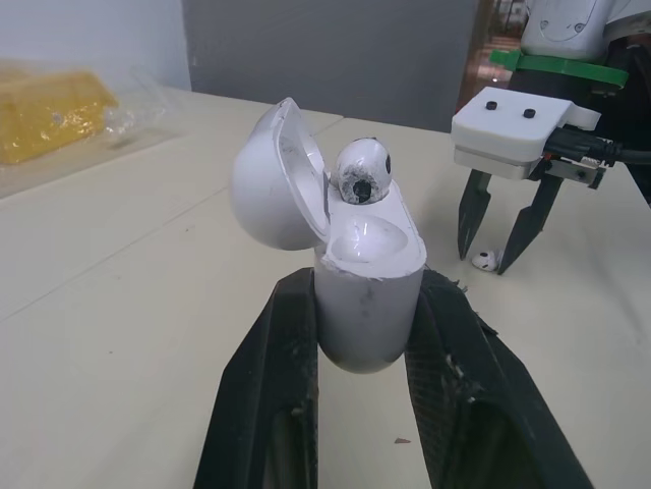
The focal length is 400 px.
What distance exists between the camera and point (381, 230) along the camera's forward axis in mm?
75

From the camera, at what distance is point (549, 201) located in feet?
0.806

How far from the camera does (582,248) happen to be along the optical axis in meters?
0.311

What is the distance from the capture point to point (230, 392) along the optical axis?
61mm

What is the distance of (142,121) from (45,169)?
119 millimetres

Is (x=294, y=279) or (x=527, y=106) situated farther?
(x=527, y=106)

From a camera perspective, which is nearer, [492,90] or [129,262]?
[492,90]

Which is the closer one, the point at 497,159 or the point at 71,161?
the point at 497,159

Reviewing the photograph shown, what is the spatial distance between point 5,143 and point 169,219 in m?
0.218

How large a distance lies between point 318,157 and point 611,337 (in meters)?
0.236

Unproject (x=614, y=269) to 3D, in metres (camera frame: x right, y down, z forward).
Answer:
(0.212, 0.018, 0.290)

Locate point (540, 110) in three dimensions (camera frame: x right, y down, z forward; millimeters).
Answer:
(105, -66, 194)

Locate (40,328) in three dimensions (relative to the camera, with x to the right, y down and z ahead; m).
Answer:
(-0.161, 0.047, 0.222)

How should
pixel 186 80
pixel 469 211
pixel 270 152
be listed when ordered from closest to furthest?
pixel 270 152, pixel 469 211, pixel 186 80

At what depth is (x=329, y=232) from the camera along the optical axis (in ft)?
0.240

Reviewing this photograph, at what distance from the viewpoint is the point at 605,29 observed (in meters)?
0.209

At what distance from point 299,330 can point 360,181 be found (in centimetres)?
3.2

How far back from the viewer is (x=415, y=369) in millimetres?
77

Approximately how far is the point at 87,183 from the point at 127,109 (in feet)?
0.443

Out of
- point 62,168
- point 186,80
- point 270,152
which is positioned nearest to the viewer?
point 270,152

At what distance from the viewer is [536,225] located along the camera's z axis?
254 mm

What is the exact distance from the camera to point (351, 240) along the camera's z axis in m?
0.072

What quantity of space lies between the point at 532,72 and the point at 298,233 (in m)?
0.220
